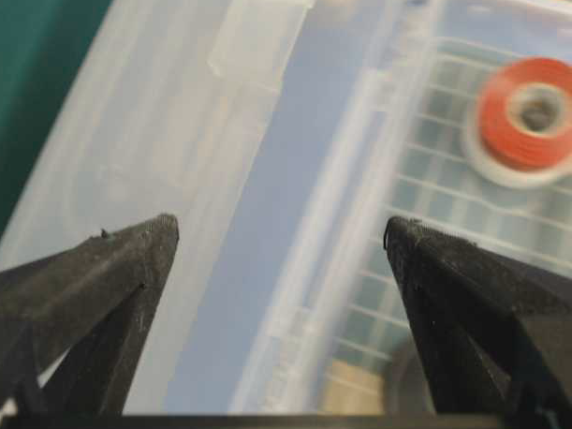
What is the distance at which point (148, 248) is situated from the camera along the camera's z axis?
0.464 feet

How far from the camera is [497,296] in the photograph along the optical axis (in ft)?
0.336

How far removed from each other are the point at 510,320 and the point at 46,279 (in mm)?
82

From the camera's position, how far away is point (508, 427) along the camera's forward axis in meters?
0.091

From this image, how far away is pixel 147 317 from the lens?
0.474 feet

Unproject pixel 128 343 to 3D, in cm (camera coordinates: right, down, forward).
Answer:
(-3.6, 2.9, 13.4)

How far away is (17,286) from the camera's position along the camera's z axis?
0.348 feet

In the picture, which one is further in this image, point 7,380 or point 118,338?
point 118,338

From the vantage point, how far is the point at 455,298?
11.6 cm

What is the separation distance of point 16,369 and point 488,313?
76 mm

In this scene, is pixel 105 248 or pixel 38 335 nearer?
pixel 38 335

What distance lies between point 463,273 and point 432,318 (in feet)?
0.086

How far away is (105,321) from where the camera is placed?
136 millimetres

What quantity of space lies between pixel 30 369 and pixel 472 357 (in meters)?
0.090

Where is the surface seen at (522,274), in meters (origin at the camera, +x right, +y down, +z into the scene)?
(0.045, 0.011, 0.113)

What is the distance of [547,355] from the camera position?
8.8cm

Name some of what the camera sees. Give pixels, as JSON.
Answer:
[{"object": "lid", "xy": [156, 131]}]
